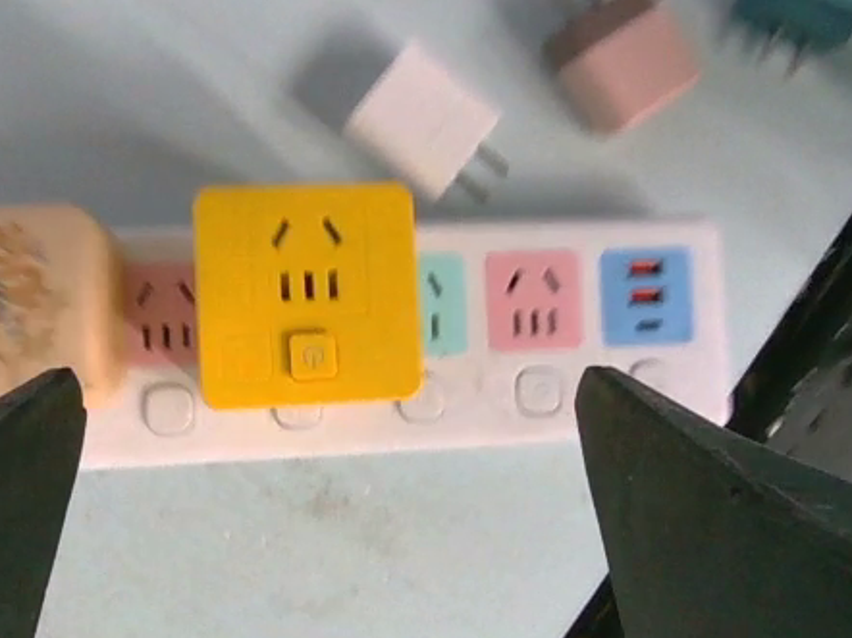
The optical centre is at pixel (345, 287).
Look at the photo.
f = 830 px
From the spot where the gripper fingertips meet, where is the white power strip? I want three numbers in centimeters, along the camera axes x right, y forward, z up.
=> (7.5, 14.1, 1.5)
